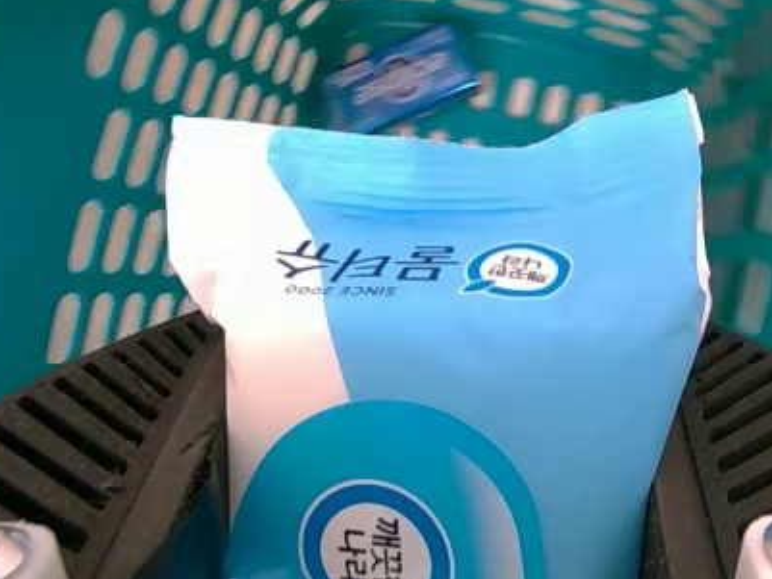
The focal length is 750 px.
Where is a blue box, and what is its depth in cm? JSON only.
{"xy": [401, 79], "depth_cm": 38.1}
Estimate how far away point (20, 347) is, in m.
0.248
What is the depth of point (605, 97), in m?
0.394
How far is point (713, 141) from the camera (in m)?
0.319
